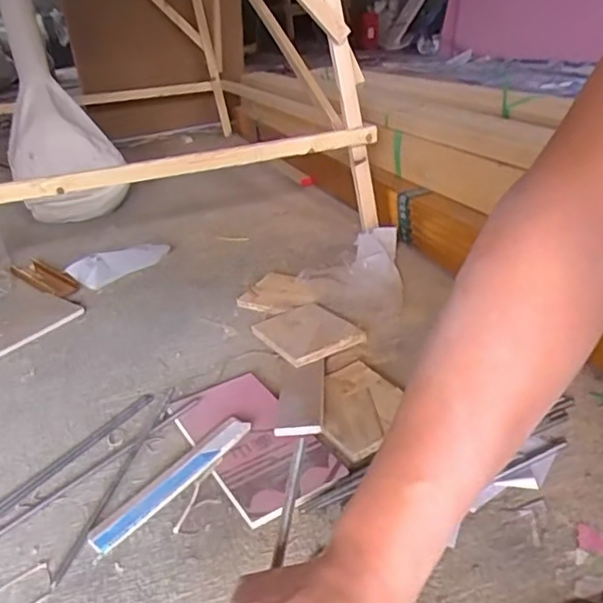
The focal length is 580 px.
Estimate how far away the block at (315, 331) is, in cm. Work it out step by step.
Edges: (251, 328), (365, 339)
True size ≈ 16.5 cm
Apparent size = √((365 − 251)² + (339 − 328)²) = 115 px
Distance from the camera = focal length × true size / apparent size = 580 × 16.5 / 115 = 83.2 cm
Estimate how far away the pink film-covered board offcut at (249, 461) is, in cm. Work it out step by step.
Edges: (213, 385), (300, 507)
True size ≈ 16.9 cm
Apparent size = √((300 − 213)² + (507 − 385)²) = 150 px
Distance from the camera = focal length × true size / apparent size = 580 × 16.9 / 150 = 65.3 cm
